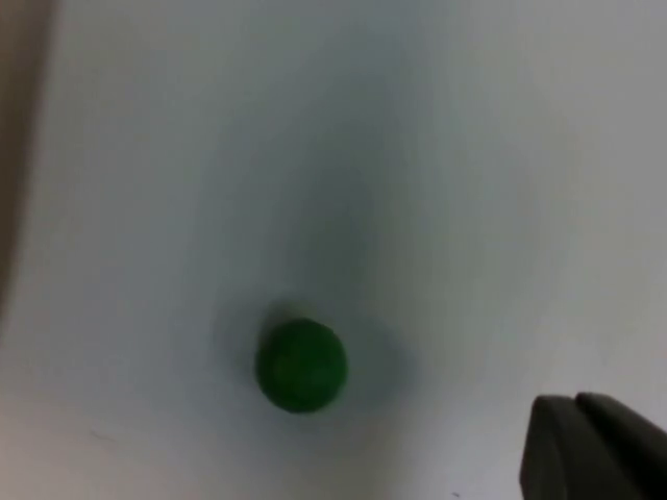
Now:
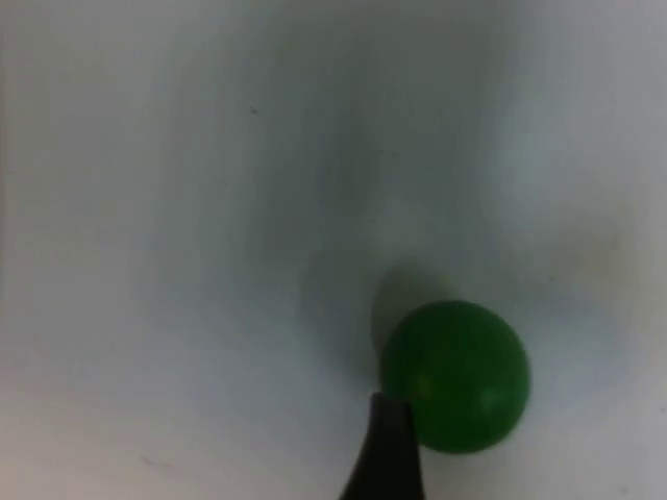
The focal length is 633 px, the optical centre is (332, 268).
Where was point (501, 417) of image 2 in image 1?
[323, 389]
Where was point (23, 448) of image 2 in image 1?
out of view
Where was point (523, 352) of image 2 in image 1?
[343, 356]
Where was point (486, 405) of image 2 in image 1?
[314, 381]
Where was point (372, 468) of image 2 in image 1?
on the gripper
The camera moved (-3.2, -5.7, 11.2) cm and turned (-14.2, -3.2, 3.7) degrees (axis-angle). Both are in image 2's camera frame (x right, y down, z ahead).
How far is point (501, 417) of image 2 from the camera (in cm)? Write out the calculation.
In image 1: (323, 389)
Lens distortion: small
Corrected for the turn = (323, 389) rotated by (14.2, 3.2, -3.7) degrees = (361, 230)
Disparity in y = 230 − 417 = -187 px
Pixels from centre = 230 − 268 = -38 px
Depth = (focal length × move down − pixels from centre × move ahead) ÷ disparity = (633 × (-5.7) − (-38) × 11.2) ÷ (-187) = (-3608.1 − (-425.6)) ÷ (-187) = -3182.5 ÷ (-187) = 17.0 cm
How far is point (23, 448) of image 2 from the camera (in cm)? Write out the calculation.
In image 1: out of view, so can't triangulate
Depth by eye ≈ 23.5 cm
